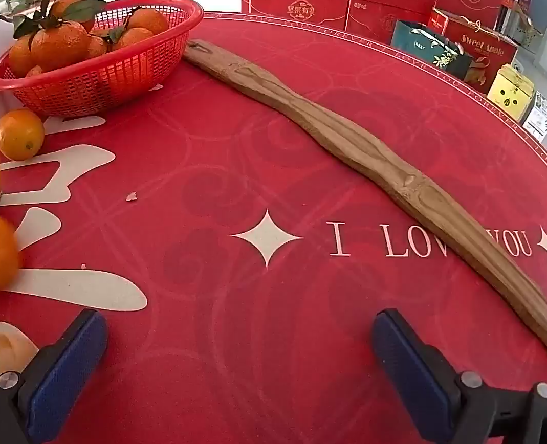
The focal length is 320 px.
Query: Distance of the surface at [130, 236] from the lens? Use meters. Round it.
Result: ~0.13m
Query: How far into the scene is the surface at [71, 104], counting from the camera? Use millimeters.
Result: ~158mm
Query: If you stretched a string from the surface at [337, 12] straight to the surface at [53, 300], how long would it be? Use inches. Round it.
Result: ~53in
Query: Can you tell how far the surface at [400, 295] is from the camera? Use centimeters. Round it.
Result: ~12cm
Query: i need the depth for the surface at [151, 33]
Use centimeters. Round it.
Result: ~19cm
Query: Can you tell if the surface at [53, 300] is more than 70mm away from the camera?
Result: yes
